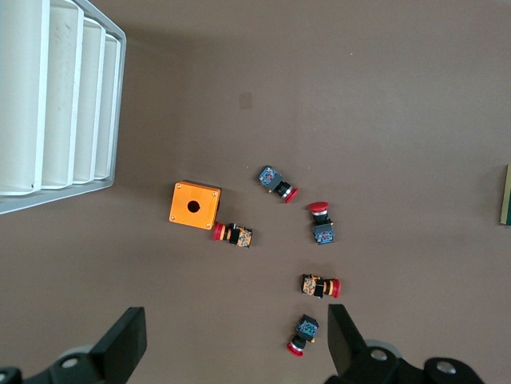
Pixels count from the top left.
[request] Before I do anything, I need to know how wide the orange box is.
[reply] 8.0 centimeters
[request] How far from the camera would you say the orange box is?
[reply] 55.7 centimeters
